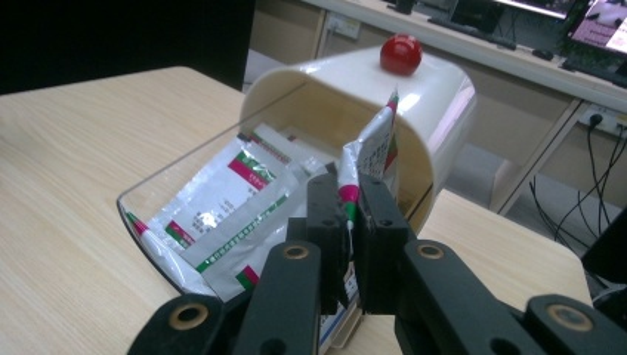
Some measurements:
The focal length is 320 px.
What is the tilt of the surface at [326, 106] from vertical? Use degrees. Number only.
12

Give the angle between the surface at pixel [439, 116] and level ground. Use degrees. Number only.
34

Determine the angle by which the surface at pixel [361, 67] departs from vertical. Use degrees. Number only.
88

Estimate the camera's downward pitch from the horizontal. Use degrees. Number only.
35

